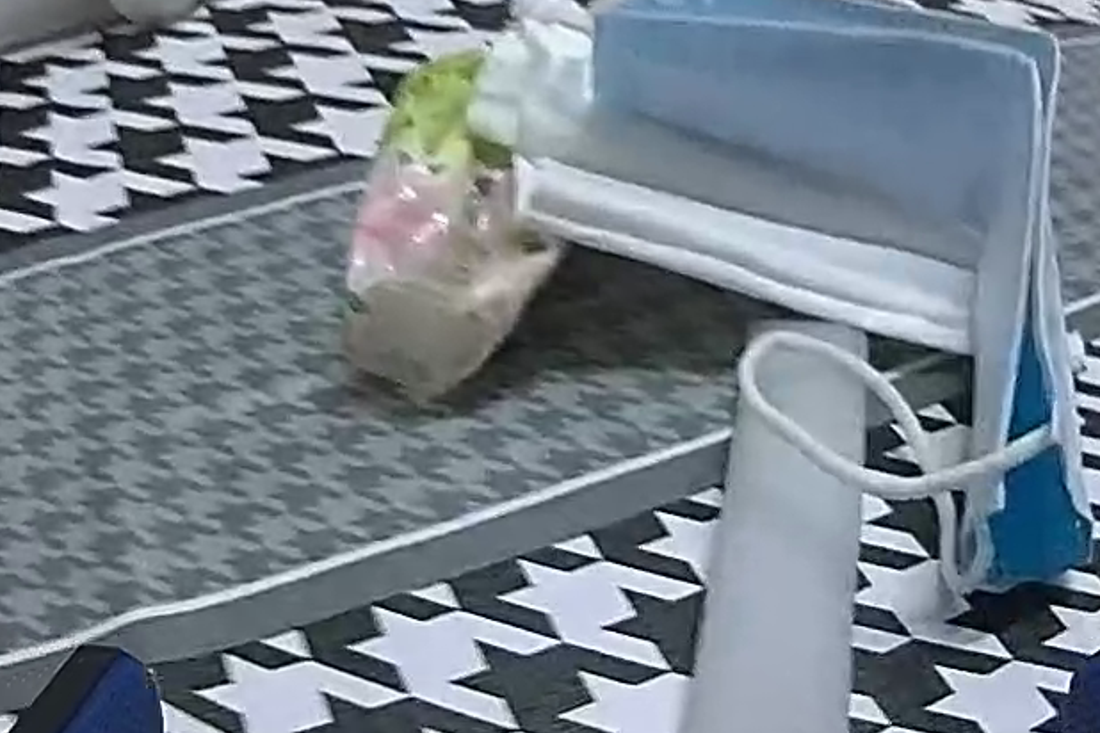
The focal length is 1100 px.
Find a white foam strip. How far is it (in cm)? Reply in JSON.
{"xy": [764, 662], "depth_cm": 14.6}
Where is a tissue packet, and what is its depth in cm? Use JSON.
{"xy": [444, 253], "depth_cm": 18.8}
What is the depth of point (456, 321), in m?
0.188
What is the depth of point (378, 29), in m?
0.312
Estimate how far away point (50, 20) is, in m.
0.324
